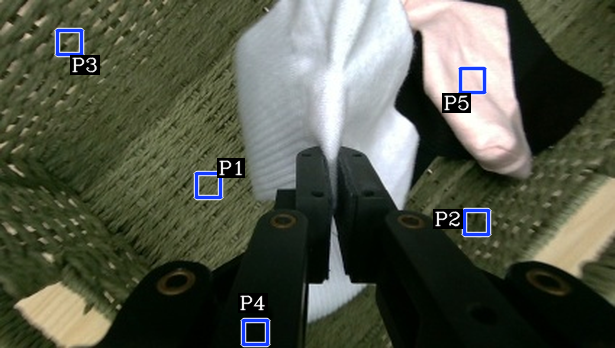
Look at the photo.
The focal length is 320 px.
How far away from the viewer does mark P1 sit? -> around 22.0 cm
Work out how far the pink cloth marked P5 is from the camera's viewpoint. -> around 20.1 cm
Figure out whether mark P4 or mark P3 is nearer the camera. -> mark P4
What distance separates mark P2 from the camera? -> around 22.0 cm
